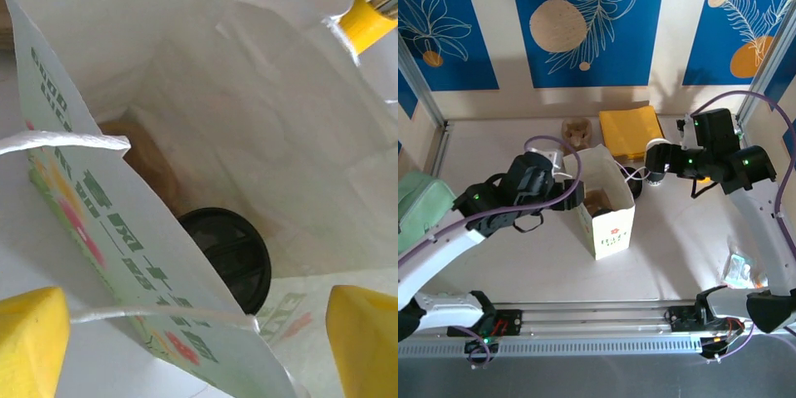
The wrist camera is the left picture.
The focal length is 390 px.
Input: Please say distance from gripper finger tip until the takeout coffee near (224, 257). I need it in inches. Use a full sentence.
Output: The distance separating the takeout coffee near (224, 257) from the fingertips is 7.3 inches.
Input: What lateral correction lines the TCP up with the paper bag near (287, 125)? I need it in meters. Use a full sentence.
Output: The left/right displacement of the paper bag near (287, 125) relative to the tool tip is 0.055 meters to the right.
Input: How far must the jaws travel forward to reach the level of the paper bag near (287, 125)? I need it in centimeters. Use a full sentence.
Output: To be level with the paper bag near (287, 125), the gripper must still advance 14.7 centimeters.
